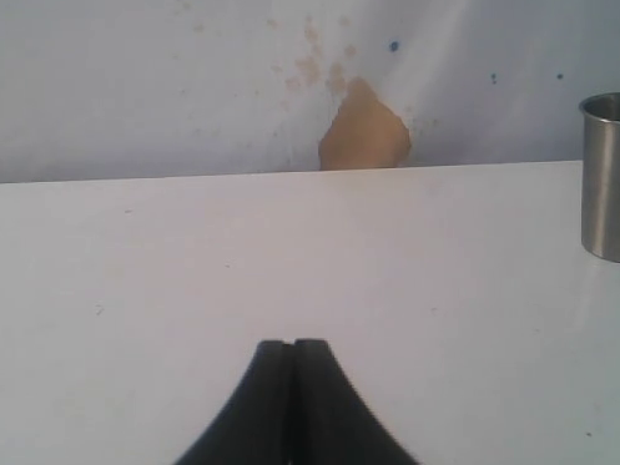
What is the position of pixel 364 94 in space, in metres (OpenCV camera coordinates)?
(0.065, -0.165, 0.728)

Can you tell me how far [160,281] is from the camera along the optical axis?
51.6 centimetres

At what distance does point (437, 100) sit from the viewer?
2.395 feet

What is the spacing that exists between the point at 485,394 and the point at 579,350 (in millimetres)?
79

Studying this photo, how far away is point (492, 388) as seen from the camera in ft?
1.264

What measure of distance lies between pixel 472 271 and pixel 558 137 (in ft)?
1.059

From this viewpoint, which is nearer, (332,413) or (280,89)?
(332,413)

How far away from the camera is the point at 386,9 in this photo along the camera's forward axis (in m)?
0.683

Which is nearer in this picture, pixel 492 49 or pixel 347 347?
pixel 347 347

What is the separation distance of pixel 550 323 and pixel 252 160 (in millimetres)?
433

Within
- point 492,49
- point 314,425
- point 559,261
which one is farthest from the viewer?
point 492,49

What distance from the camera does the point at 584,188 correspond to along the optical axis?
0.516m

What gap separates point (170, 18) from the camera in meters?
0.688

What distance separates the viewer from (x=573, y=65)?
70.6 centimetres

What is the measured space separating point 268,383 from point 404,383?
1.018 feet

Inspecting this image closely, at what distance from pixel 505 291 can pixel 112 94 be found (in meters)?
0.507

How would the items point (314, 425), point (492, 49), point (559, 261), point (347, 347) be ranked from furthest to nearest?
point (492, 49), point (559, 261), point (347, 347), point (314, 425)

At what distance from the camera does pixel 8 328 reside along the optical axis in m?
0.463

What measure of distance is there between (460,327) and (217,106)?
0.427 metres

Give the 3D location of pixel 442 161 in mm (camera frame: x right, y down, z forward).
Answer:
(163, -88, 765)

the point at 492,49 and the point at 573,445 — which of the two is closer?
the point at 573,445

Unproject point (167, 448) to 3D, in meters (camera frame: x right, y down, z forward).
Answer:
(-0.081, 0.122, 0.351)

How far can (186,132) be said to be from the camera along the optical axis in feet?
2.467
